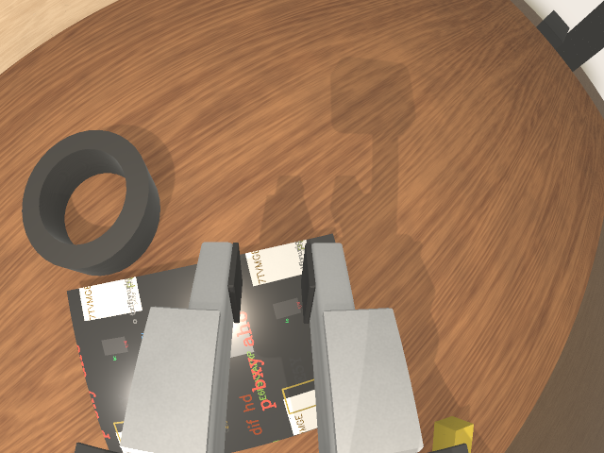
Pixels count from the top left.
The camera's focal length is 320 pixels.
**Question:** What's the distance from my viewpoint to the block at pixel <452, 433> in mm?
**Answer:** ~234 mm

**Question:** Estimate how far the book at pixel <258, 345> lies from the block at pixel <452, 433> in the physical scene. Use mm.
**Answer:** ~207 mm

**Question:** Work out how far the surface at <469, 15> is from the camera's viewpoint. Use mm.
**Answer:** ~478 mm

**Question:** In terms of distance from the camera, by what margin does the surface at <552, 24> exceed the surface at <426, 4> in mm?
**Answer:** ~863 mm

**Question:** When you look at this picture and think about how far things are from the camera, which would you say is nearer, the book at pixel <258, 345> or the surface at <275, 211>?
**Answer:** the book at pixel <258, 345>

**Question:** Judging from the image, how far is the surface at <552, 24> from the surface at <469, 15> in mm?
**Answer:** ~1771 mm

**Question:** What's the depth of the surface at <216, 180> in this frame in mm?
**Answer:** ~271 mm

**Question:** For this image, determine the depth of the surface at <192, 201>. Use mm.
**Answer:** ~261 mm

